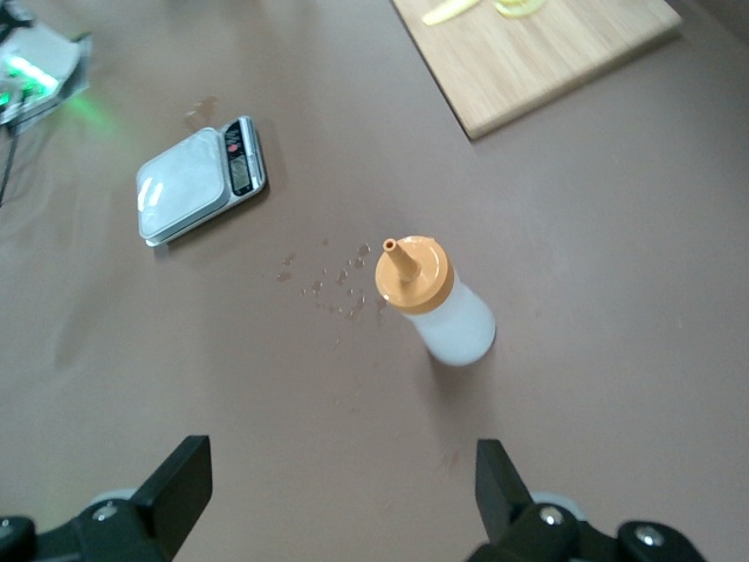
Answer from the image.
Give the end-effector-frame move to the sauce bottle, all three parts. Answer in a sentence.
0.052 meters to the right, 0.025 meters up and 0.154 meters forward to get there.
